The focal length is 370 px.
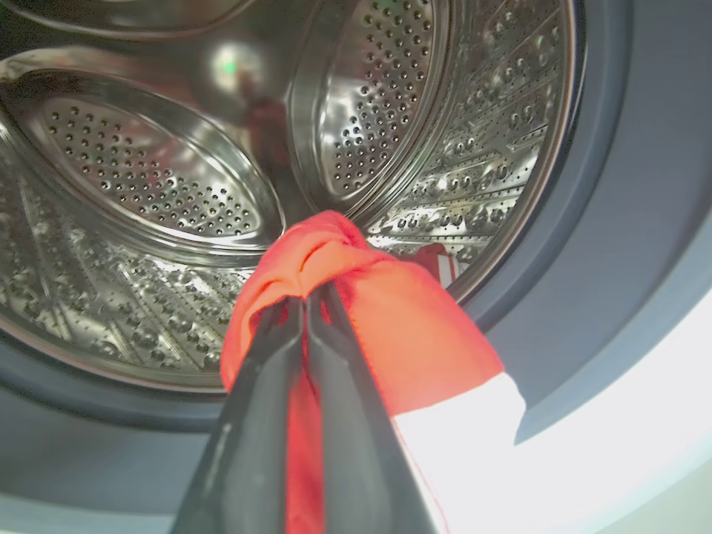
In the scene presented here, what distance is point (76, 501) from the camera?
0.515 feet

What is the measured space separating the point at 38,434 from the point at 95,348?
7.2 cm

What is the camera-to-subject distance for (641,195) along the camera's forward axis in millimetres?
169

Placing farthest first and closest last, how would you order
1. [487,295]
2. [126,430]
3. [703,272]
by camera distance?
[487,295], [126,430], [703,272]

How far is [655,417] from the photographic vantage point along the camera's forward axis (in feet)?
0.715

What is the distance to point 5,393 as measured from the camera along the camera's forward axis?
14.6 centimetres

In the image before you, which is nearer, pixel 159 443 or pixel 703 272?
pixel 703 272

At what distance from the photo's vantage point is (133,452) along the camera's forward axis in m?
0.184

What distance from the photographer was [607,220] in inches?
7.40

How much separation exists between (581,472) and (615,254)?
0.504 feet

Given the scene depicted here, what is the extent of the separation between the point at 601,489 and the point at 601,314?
0.440 feet

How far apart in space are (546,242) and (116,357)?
0.901 ft

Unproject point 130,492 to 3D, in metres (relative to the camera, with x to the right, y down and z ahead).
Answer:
(-0.111, 0.112, 0.169)

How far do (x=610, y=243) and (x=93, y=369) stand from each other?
0.285m

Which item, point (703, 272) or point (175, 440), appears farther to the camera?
point (175, 440)

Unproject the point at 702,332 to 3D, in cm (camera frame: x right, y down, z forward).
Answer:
(14.8, 2.8, 16.9)

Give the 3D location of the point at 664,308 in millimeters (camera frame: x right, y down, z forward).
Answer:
(124, 17, 160)

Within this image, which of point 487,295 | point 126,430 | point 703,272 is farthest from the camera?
point 487,295

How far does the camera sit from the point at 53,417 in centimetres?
16.2

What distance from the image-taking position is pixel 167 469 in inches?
7.41

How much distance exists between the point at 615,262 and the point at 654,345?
39 millimetres

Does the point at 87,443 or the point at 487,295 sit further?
the point at 487,295

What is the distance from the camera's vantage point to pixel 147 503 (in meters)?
0.175
